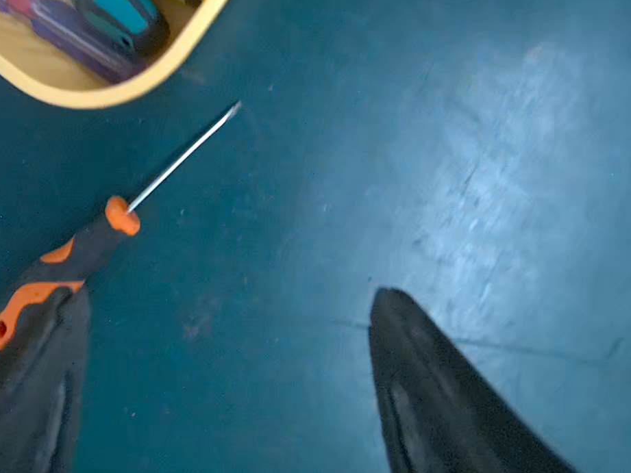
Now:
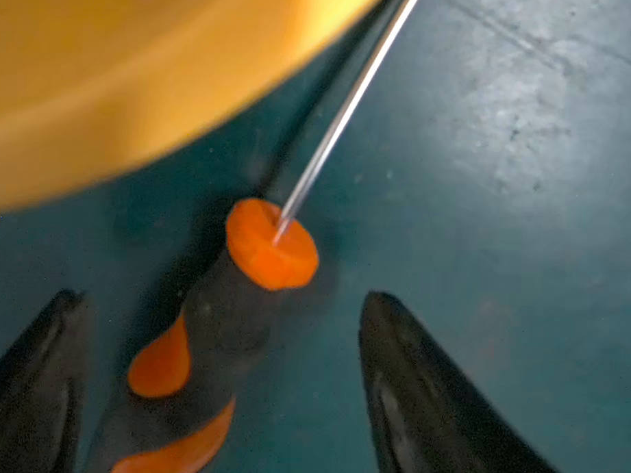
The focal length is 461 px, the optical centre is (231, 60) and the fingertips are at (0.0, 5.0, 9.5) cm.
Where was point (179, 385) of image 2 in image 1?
[62, 259]
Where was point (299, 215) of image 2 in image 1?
[136, 209]
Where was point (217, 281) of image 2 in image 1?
[95, 223]
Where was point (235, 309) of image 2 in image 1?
[100, 234]
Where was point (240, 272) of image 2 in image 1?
[107, 221]
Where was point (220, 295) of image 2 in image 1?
[95, 228]
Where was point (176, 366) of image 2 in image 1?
[64, 253]
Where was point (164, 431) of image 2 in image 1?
[48, 276]
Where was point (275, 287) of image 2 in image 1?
[120, 230]
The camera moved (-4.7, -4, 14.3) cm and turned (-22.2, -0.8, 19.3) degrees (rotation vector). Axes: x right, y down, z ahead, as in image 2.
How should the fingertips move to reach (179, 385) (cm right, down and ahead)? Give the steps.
Same point in image 1: (62, 259)
Lens distortion: small
Without the rotation = (62, 259) rotated by (22.2, 0.8, -19.3) degrees = (125, 110)
Disparity in y = 110 − 385 = -275 px
Pixels from centre = 110 − 60 = 50 px
Depth = (focal length × move down − pixels from centre × move ahead) ÷ disparity = (461 × (-4) − 50 × 14.3) ÷ (-275) = (-1844 − 715) ÷ (-275) = -2559 ÷ (-275) = 9.3 cm
Right of the camera ≈ -1.1 cm
Down from the camera ≈ 6.2 cm
From the fingertips = (right, down, depth) − fingertips = (-1.1, 6.2, 9.3) − (0.0, 5.0, 9.5) = (-1.1, 1.2, -0.2) cm
If I closed now, would that point be between the fingertips? yes
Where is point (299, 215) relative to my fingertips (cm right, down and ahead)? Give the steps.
Same point in image 1: (136, 209)
Lens distortion: small
Without the rotation = (136, 209) rotated by (22.2, 0.8, -19.3) degrees = (170, 49)
Disparity in y = 49 − 215 = -166 px
Pixels from centre = 49 − 60 = -11 px
Depth = (focal length × move down − pixels from centre × move ahead) ÷ disparity = (461 × (-4) − (-11) × 14.3) ÷ (-166) = (-1844 − (-157.3)) ÷ (-166) = -1686.7 ÷ (-166) = 10.2 cm
Right of the camera ≈ 1.5 cm
Down from the camera ≈ 3.2 cm
From the fingertips = (right, down, depth) − fingertips = (1.5, 3.2, 10.2) − (0.0, 5.0, 9.5) = (1.5, -1.8, 0.7) cm
If I closed now, would that point be between the fingertips? maybe
